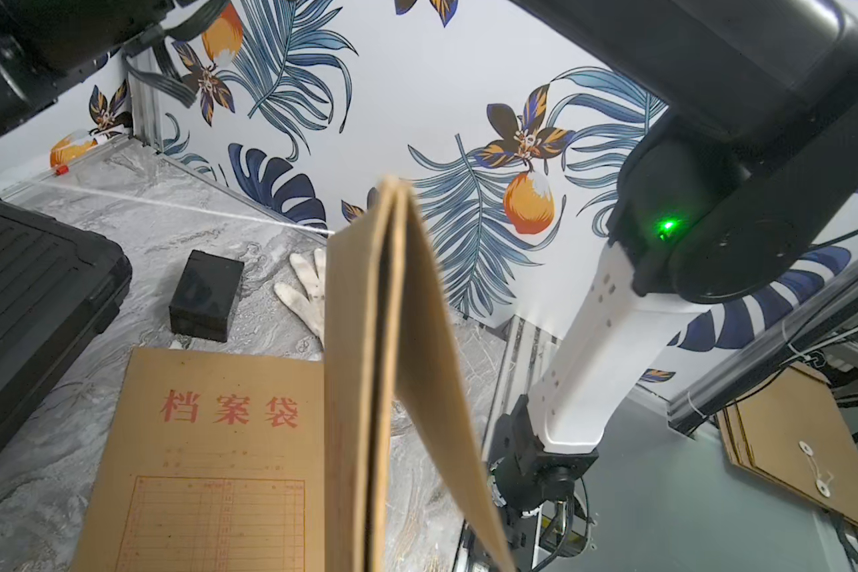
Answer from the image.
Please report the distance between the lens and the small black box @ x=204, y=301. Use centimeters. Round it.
55 cm
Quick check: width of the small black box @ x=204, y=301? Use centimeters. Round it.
7 cm
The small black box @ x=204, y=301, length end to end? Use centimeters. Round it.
11 cm
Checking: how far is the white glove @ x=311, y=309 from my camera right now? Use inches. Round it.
25 in
